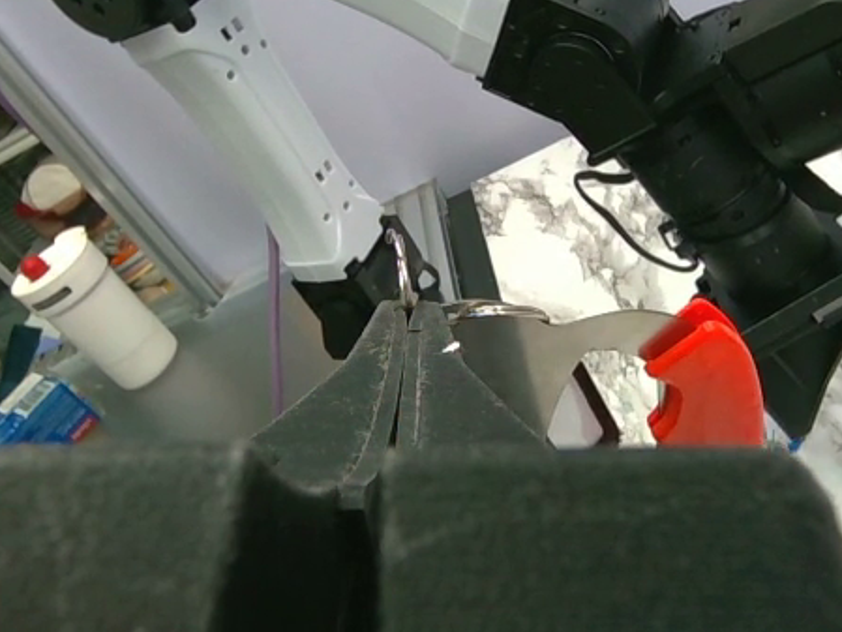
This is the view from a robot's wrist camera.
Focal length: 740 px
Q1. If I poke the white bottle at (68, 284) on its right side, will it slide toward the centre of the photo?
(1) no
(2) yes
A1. (1)

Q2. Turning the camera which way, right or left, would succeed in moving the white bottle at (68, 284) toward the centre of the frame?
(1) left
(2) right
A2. (1)

